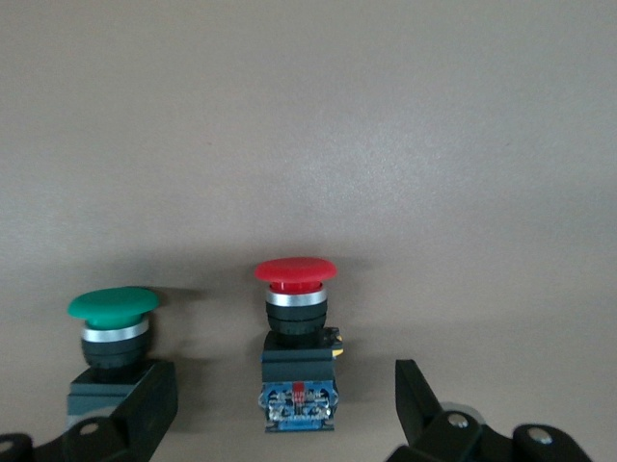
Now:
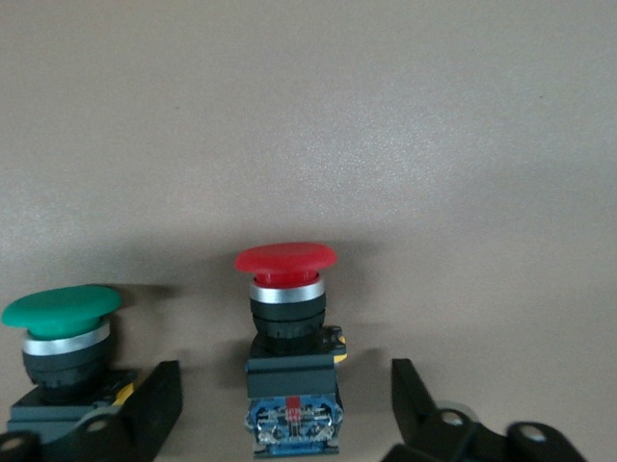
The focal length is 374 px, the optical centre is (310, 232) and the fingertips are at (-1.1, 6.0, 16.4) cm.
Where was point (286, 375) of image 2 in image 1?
[293, 365]
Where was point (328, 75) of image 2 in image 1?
[334, 120]
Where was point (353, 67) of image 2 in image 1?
[354, 114]
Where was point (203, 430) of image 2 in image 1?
[222, 409]
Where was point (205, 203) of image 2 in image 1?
[230, 222]
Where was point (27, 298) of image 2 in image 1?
[84, 296]
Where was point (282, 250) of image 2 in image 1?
[293, 264]
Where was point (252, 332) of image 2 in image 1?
[266, 329]
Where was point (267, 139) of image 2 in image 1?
[282, 171]
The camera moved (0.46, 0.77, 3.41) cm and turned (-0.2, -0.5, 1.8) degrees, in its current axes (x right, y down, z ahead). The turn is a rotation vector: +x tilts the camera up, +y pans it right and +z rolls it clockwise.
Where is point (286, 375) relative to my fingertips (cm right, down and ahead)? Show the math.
In image 1: (293, 365)
Lens distortion: small
Corrected for the turn = (293, 365) rotated by (0.2, 0.5, -1.8) degrees = (300, 364)
Disparity in x = 300 - 286 = 14 px
Pixels from centre = 300 - 310 = -10 px
Depth = (focal length · move right - pixels from centre · move ahead) / disparity = (374 · 0.46 - (-10) · 3.41) / 14 = (172.04 - (-34.1)) / 14 = 206.14 / 14 = 14.7 cm
Right of the camera = (x - centre x) · depth / focal length = (286 - 310) · 14.7 / 374 = -0.9 cm
Down from the camera = (y - centre y) · depth / focal length = (375 - 232) · 14.7 / 374 = 5.6 cm
From the fingertips = (right, down, depth) - fingertips = (-0.9, 5.6, 14.7) - (-1.1, 6.0, 16.4) = (0.2, -0.4, -1.7) cm
Between the fingers? yes
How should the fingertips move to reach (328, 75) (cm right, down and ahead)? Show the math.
In image 1: (334, 120)
Lens distortion: small
Corrected for the turn = (334, 120) rotated by (0.2, 0.5, -1.8) degrees = (334, 118)
Disparity in y = 118 - 75 = 43 px
Pixels from centre = 118 - 232 = -114 px
Depth = (focal length · move down - pixels from centre · move ahead) / disparity = (374 · 0.77 - (-114) · 3.41) / 43 = (287.98 - (-388.74)) / 43 = 676.72 / 43 = 15.7 cm
Right of the camera = (x - centre x) · depth / focal length = (328 - 310) · 15.7 / 374 = 0.8 cm
Down from the camera = (y - centre y) · depth / focal length = (75 - 232) · 15.7 / 374 = -6.6 cm
From the fingertips = (right, down, depth) - fingertips = (0.8, -6.6, 15.7) - (-1.1, 6.0, 16.4) = (1.9, -12.6, -0.7) cm
Between the fingers? no
